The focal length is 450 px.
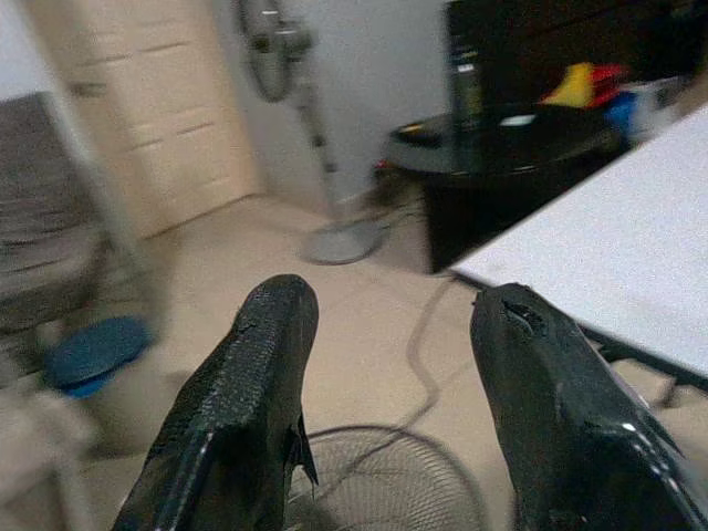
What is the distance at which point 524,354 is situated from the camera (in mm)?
73

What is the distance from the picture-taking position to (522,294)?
8.5cm

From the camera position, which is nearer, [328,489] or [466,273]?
[466,273]

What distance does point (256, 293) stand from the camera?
8.7 centimetres

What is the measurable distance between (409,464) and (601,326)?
1.063ft

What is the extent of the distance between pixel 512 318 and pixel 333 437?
1.581 ft

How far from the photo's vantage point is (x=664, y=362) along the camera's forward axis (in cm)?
29.8

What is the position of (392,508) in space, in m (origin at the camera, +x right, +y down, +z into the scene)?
(0.043, 0.306, 0.565)

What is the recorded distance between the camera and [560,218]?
0.469 meters

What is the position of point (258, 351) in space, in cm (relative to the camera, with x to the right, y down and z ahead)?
(-1.5, 1.3, 6.7)

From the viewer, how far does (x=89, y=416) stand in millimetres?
980

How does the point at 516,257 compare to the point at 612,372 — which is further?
the point at 516,257

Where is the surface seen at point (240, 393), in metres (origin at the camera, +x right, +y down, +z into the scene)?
(-0.016, 0.017, 0.060)

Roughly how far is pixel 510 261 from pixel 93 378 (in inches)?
34.99

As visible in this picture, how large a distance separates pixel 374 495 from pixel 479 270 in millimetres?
333

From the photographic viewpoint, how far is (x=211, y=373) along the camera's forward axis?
2.51 inches

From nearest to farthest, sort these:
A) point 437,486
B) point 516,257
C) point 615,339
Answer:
point 615,339 < point 516,257 < point 437,486

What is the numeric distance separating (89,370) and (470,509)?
79.6 centimetres

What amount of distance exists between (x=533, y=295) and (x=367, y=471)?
0.538 metres

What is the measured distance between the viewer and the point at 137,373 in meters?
0.984

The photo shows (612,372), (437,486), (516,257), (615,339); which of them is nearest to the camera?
(612,372)

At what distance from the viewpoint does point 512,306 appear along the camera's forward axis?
0.266ft

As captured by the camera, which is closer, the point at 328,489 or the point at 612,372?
the point at 612,372
